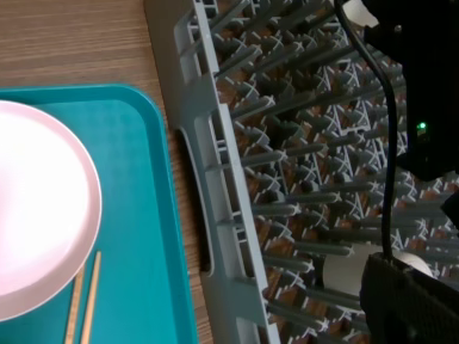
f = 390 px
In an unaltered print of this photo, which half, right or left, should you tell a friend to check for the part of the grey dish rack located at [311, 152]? Right
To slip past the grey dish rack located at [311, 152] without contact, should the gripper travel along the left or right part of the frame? Left
